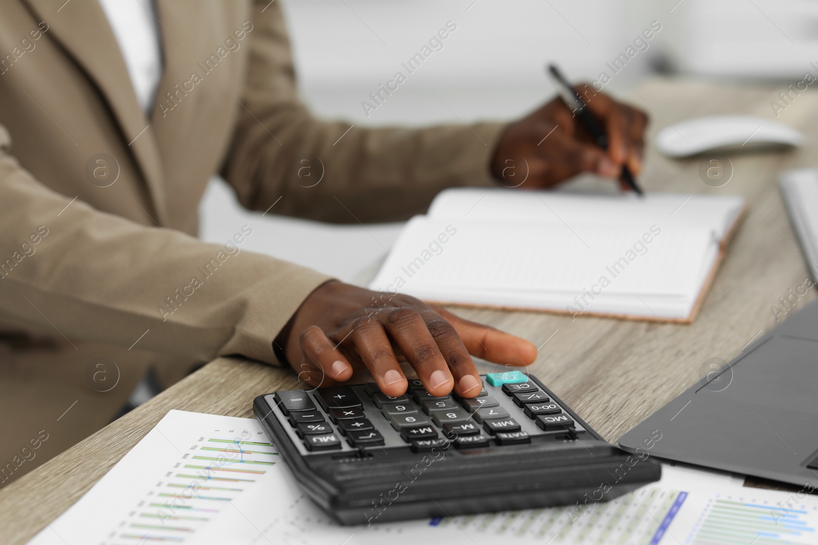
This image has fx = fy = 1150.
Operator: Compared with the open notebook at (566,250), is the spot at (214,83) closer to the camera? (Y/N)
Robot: N
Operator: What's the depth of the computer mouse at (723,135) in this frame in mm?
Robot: Roughly 905 millimetres
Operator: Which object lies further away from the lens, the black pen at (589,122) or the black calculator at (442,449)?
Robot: The black pen
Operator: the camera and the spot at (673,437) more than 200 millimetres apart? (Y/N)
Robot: Y
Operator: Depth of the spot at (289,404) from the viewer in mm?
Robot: Roughly 512 millimetres
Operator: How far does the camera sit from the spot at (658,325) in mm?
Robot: Roughly 615 millimetres
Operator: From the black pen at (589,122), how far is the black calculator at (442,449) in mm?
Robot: Roughly 376 millimetres
